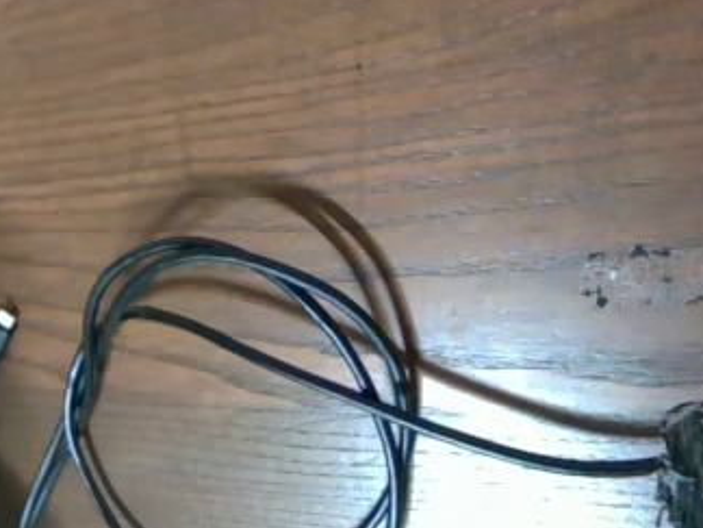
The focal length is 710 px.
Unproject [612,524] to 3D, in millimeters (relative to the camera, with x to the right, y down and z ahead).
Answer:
(77, 77, 218)

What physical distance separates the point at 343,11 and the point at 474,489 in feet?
0.513

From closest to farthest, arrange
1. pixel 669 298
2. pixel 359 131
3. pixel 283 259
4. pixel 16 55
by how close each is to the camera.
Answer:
1. pixel 669 298
2. pixel 359 131
3. pixel 283 259
4. pixel 16 55

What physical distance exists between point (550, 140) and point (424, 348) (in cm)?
7.5

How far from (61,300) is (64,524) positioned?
0.112 m

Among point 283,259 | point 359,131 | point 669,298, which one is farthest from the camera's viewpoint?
point 283,259

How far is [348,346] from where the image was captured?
0.236 metres

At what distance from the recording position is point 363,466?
248mm

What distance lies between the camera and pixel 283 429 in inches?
10.15

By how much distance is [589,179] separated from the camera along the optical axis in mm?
197

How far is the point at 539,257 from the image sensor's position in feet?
0.680

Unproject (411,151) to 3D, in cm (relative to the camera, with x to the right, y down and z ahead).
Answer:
(1.8, -3.4, 21.4)

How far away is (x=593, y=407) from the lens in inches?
8.35

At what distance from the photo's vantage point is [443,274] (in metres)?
0.220

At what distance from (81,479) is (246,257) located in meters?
0.150

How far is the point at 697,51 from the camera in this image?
18.0 centimetres

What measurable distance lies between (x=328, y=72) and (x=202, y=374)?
0.123 m

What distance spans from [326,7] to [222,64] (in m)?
0.042

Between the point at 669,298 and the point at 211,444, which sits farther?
the point at 211,444

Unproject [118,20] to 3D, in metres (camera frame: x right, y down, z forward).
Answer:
(-0.084, -0.087, 0.244)

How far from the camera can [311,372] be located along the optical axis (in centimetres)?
24.7

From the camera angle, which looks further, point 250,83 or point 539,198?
point 250,83
